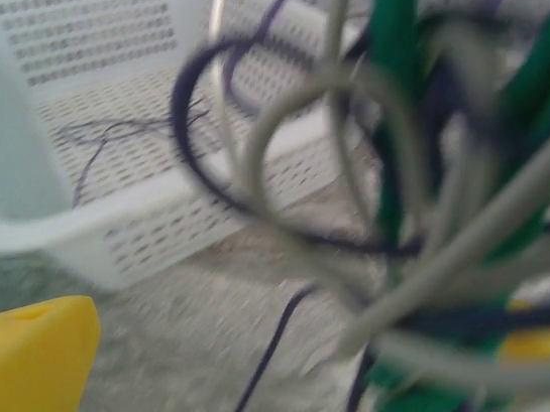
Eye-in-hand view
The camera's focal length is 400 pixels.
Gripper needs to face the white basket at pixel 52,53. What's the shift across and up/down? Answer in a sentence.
Move 23.8cm left and 0.6cm up to align with the white basket.
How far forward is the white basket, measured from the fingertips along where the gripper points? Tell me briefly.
About 34.6cm.
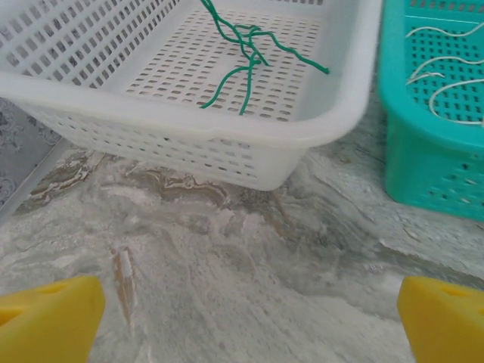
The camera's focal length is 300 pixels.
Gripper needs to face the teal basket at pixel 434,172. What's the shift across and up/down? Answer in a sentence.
Move 10.4cm right and 0.5cm up to align with the teal basket at pixel 434,172.
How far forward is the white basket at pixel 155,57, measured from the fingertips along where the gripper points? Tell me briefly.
About 29.7cm.
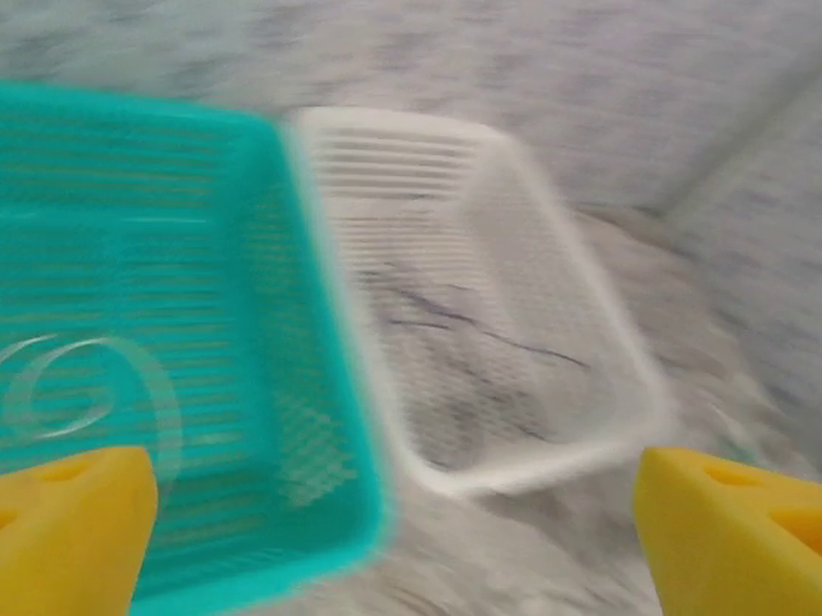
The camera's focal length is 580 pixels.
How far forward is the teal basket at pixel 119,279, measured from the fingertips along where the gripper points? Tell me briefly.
About 33.6cm.
